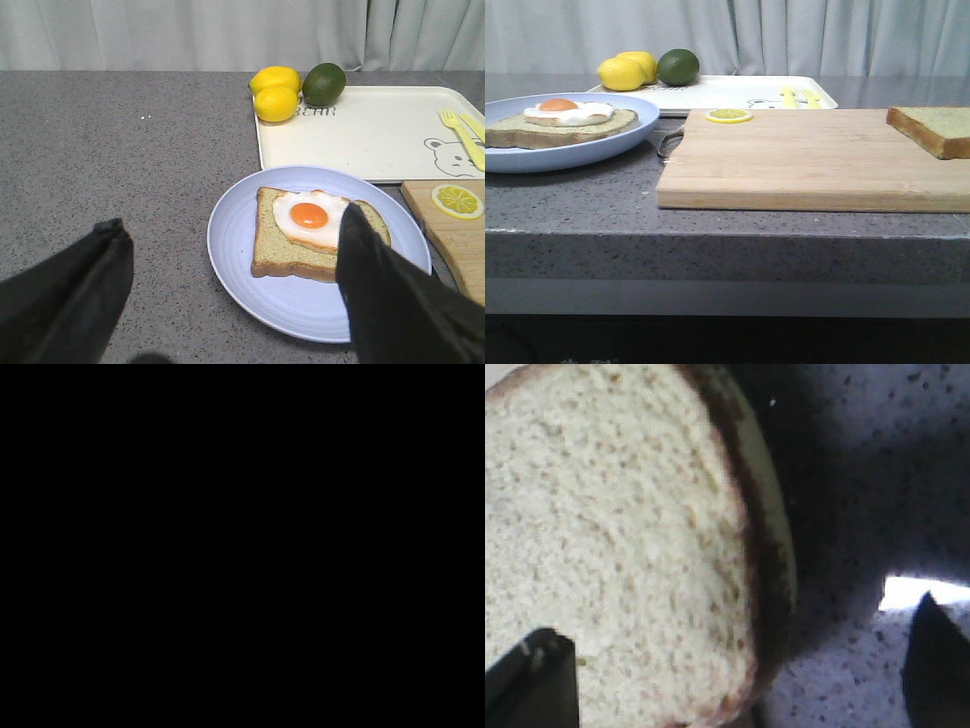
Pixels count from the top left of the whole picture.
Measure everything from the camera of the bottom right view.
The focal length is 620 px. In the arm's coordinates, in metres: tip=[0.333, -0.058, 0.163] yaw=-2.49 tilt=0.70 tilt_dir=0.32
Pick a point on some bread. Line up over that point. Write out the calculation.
Bread: pixel (594, 526)
Going straight down, the gripper lands at: (877, 593)
Offset right in the image ≈ -0.068 m
Offset up in the image ≈ 0.017 m
Image right, in the arm's axes = (cos(yaw), sin(yaw)) = (cos(-2.49), sin(-2.49)) = (-0.795, -0.606)
Image up, in the arm's axes = (-sin(yaw), cos(yaw)) = (0.606, -0.795)
Move = offset right × image right + offset up × image up = -0.068 × (-0.795, -0.606) + 0.017 × (0.606, -0.795) = (0.064, 0.028) m
New position = tip + move = (0.333, -0.058) + (0.064, 0.028) = (0.397, -0.030) m
Distance to move = √(0.064² + 0.028²) = 0.070 m
Lined up already (within 0.02 m)? 0.070 ≥ 0.02, so no
